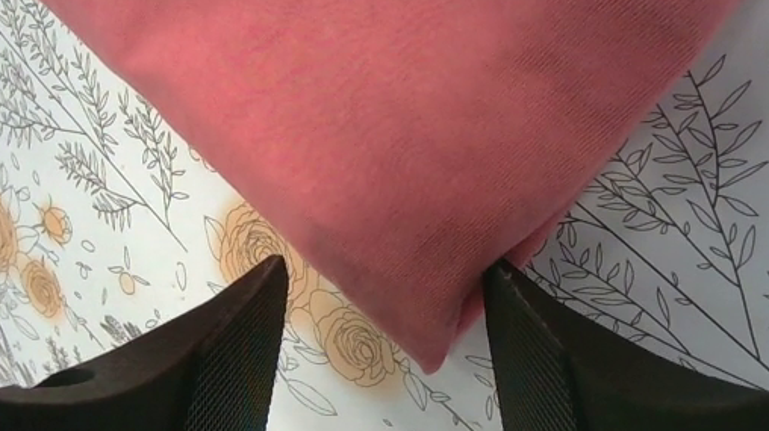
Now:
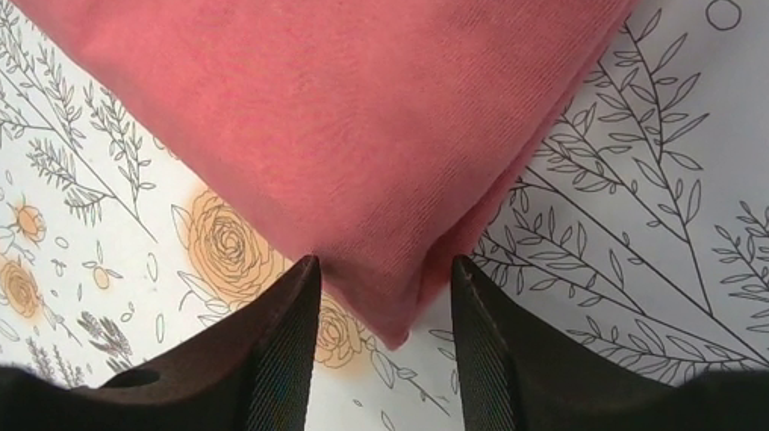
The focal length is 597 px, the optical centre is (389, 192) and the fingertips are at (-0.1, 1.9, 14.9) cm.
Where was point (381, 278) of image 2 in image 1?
[424, 305]
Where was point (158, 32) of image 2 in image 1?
[205, 48]
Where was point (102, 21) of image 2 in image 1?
[146, 34]
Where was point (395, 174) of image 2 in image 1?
[450, 208]
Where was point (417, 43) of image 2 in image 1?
[479, 79]
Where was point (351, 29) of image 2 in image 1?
[410, 60]
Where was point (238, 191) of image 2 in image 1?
[277, 208]
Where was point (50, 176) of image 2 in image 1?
[79, 179]
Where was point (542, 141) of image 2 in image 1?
[594, 178]
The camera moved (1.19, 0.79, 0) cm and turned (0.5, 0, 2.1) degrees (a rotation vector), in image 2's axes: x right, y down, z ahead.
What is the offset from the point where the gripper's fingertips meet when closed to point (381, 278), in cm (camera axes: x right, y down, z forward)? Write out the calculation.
In image 1: (424, 305)
Lens distortion: small
Without the rotation = (424, 305) rotated by (-0.5, 0, -2.1) degrees = (428, 309)
Parallax in x = 428 − 381 = 47 px
Pixels from centre = 428 − 389 = 39 px
Depth = (focal length × move right − pixels from centre × move ahead) ÷ parallax = (597 × 1.19 − 39 × 0) ÷ 47 = (710.43 − 0) ÷ 47 = 710.43 ÷ 47 = 15.1 cm
Right of the camera = (x − centre x) × depth ÷ focal length = (381 − 389) × 15.1 ÷ 597 = -0.2 cm
Down from the camera = (y − centre y) × depth ÷ focal length = (278 − 192) × 15.1 ÷ 597 = 2.2 cm
Offset = (right, down, depth) − fingertips = (-0.2, 2.2, 15.1) − (-0.1, 1.9, 14.9) = (-0.1, 0.3, 0.2) cm
Between the fingers? yes
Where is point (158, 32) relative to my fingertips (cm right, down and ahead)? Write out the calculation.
In image 1: (205, 48)
Lens distortion: small
Without the rotation = (205, 48) rotated by (-0.5, 0, -2.1) degrees = (200, 60)
Parallax in x = 200 − 158 = 42 px
Pixels from centre = 200 − 389 = -189 px
Depth = (focal length × move right − pixels from centre × move ahead) ÷ parallax = (597 × 1.19 − (-189) × 0) ÷ 42 = (710.43 − 0) ÷ 42 = 710.43 ÷ 42 = 16.9 cm
Right of the camera = (x − centre x) × depth ÷ focal length = (158 − 389) × 16.9 ÷ 597 = -6.5 cm
Down from the camera = (y − centre y) × depth ÷ focal length = (32 − 192) × 16.9 ÷ 597 = -4.5 cm
Offset = (right, down, depth) − fingertips = (-6.5, -4.5, 16.9) − (-0.1, 1.9, 14.9) = (-6.4, -6.4, 2.0) cm
Between the fingers? no
